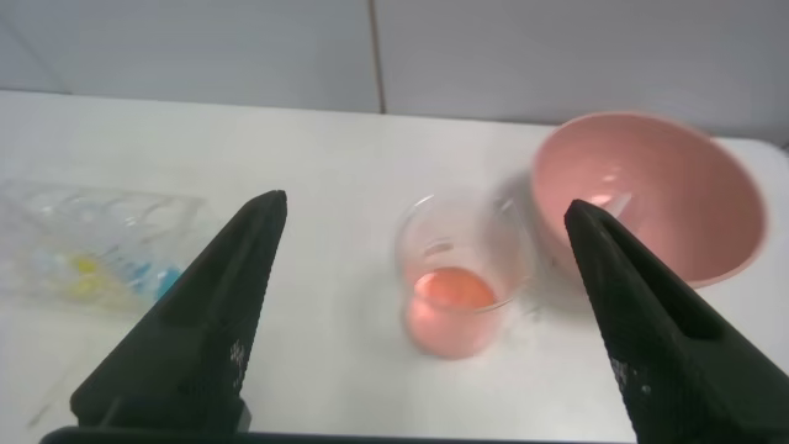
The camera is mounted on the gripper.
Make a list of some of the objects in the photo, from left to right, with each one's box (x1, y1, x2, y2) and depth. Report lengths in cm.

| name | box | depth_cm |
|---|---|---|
| clear glass cup | [396, 192, 535, 359] | 31.3 |
| pink bowl | [531, 112, 766, 287] | 31.2 |

